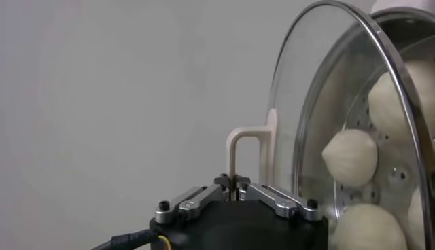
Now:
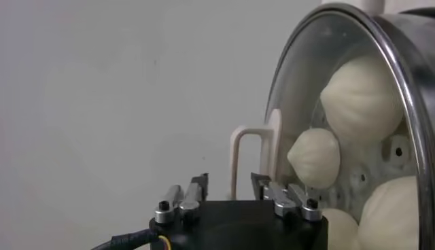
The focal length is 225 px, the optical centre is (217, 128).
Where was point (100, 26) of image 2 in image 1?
[144, 22]
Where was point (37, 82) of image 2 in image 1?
[82, 70]
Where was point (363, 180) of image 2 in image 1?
[403, 178]
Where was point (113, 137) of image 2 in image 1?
[146, 127]
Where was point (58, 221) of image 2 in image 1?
[87, 202]
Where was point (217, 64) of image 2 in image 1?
[251, 65]
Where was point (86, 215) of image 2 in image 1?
[113, 199]
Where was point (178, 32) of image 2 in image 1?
[216, 33]
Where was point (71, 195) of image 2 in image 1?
[101, 178]
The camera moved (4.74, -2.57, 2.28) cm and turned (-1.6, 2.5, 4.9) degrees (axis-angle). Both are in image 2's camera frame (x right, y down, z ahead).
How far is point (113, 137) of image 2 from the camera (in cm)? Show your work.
In image 1: (146, 127)
Lens distortion: small
Corrected for the turn = (146, 127) rotated by (1.6, -2.5, -4.9) degrees = (135, 127)
Disparity in x = 135 - 113 = 22 px
Pixels from centre = 135 - 217 = -82 px
Depth = (focal length * move right - pixels from centre * move ahead) / disparity = (225 * 4.74 - (-82) * 2.28) / 22 = (1066.5 - (-186.96)) / 22 = 1253.46 / 22 = 57.0 cm
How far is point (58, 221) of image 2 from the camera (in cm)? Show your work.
In image 1: (87, 202)
Lens distortion: small
Corrected for the turn = (87, 202) rotated by (1.6, -2.5, -4.9) degrees = (82, 208)
Disparity in x = 82 - 58 = 24 px
Pixels from centre = 82 - 217 = -135 px
Depth = (focal length * move right - pixels from centre * move ahead) / disparity = (225 * 4.74 - (-135) * 2.28) / 24 = (1066.5 - (-307.8)) / 24 = 1374.3 / 24 = 57.3 cm
